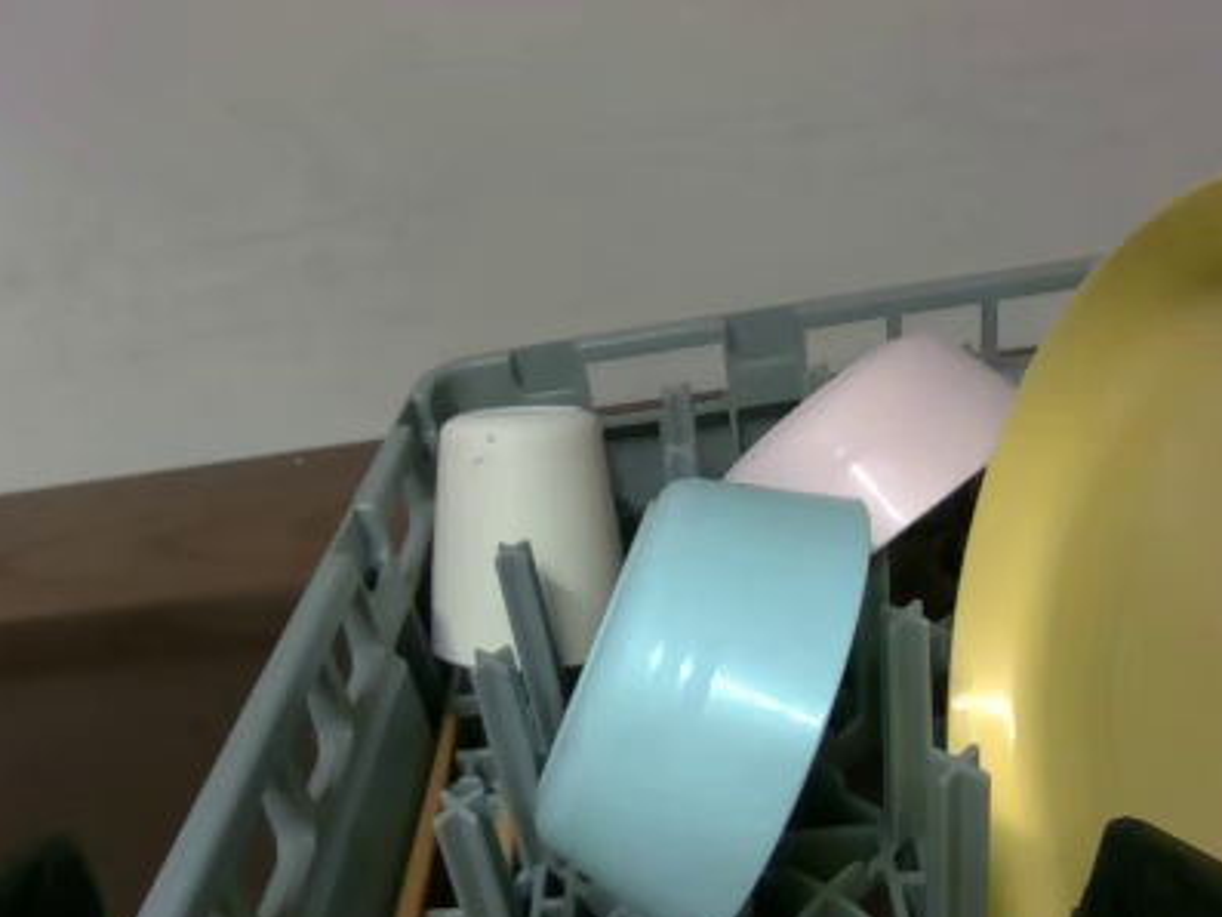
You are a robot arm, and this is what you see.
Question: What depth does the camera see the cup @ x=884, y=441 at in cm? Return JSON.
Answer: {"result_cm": 28.8}

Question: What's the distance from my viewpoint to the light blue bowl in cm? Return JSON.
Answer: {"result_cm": 20.5}

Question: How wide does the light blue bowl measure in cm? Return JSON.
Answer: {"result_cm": 5.0}

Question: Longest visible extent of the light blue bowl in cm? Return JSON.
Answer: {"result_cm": 10.0}

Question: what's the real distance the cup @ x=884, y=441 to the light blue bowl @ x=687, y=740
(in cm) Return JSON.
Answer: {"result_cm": 12.7}

